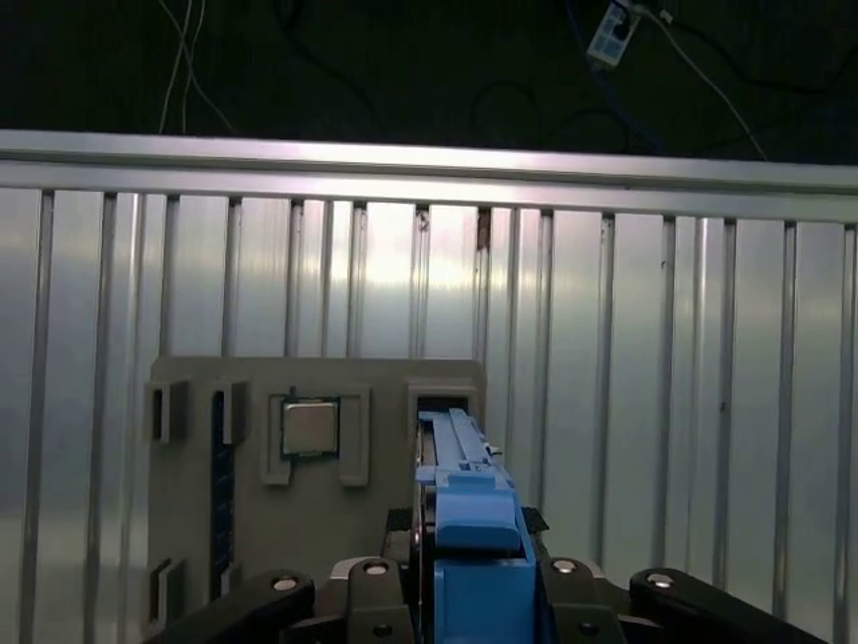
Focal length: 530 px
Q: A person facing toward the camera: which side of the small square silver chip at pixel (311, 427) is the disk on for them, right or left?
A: Left.
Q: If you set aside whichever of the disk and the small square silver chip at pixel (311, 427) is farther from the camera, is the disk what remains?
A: Yes.
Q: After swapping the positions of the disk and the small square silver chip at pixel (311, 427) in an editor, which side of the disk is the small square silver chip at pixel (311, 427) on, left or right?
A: Right.
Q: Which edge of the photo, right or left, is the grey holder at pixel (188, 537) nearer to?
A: Left.
